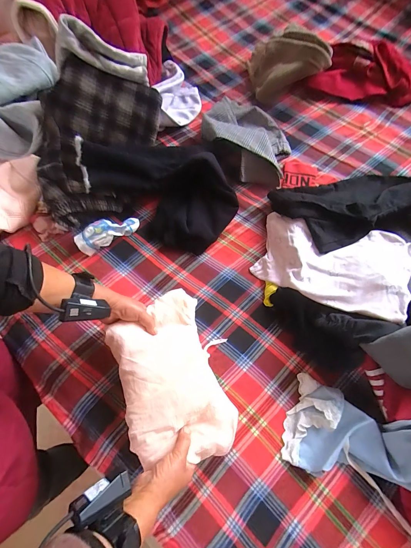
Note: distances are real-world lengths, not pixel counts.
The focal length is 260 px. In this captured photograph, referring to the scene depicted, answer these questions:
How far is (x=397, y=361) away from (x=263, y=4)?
1.254 m

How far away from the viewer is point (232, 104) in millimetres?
748

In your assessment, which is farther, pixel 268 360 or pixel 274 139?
pixel 274 139

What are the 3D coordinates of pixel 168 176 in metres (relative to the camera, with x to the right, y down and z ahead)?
(-0.090, -0.235, 0.629)

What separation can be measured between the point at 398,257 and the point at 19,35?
1.037 metres

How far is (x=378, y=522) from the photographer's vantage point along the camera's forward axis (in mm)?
459

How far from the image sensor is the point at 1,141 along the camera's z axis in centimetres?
59.5

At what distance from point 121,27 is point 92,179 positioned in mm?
453

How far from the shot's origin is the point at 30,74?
59.2cm

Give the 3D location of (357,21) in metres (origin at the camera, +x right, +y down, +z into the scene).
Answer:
(0.536, -0.891, 0.920)

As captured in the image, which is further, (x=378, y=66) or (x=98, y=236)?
(x=378, y=66)

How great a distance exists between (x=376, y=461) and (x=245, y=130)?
76.1 cm

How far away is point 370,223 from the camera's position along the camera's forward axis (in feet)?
1.831

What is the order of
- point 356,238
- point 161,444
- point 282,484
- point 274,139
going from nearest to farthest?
point 161,444, point 282,484, point 356,238, point 274,139

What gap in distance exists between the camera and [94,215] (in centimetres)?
61.9

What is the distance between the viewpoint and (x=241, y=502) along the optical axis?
1.500 ft

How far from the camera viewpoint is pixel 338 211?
0.570 metres

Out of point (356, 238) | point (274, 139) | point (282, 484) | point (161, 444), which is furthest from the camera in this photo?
point (274, 139)

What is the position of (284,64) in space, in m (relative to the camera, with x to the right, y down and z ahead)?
(0.222, -0.584, 0.728)

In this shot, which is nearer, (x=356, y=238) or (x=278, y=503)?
(x=278, y=503)

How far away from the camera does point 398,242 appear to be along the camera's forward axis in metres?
0.548

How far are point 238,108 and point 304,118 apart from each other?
20.0 centimetres

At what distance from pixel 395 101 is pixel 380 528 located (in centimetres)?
105.0
